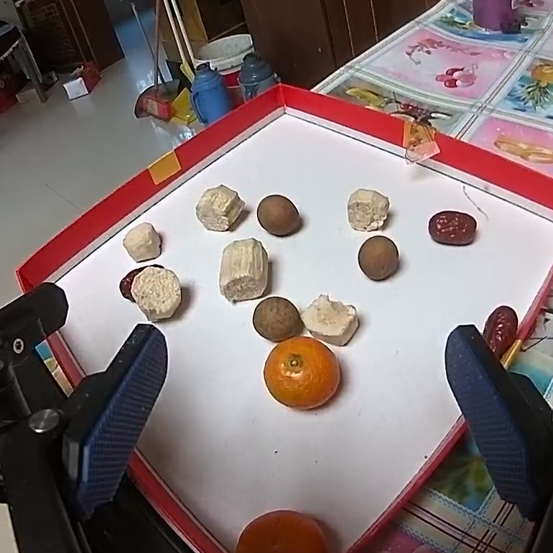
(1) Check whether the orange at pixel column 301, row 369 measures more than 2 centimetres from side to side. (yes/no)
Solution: Yes
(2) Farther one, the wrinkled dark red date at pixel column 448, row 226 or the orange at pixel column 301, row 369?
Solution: The wrinkled dark red date
